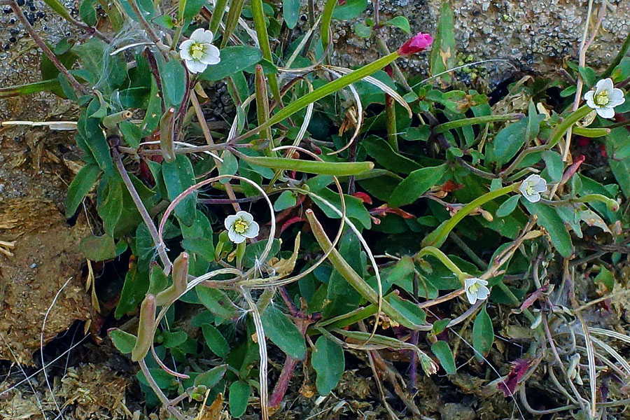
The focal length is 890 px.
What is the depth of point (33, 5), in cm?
24.8
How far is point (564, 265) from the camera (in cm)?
25.2
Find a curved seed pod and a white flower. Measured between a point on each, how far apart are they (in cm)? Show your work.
Curved seed pod: pixel (145, 328), depth: about 18.6 cm
White flower: pixel (199, 51), depth: about 19.4 cm
Offset in the image plane: about 6.0 cm
Depth offset = 19.4 - 18.6 = 0.8 cm
Total distance = sqrt(offset in the image plane^2 + depth offset^2) = sqrt(6.0^2 + 0.8^2) = 6.1 cm
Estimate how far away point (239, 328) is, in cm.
24.2
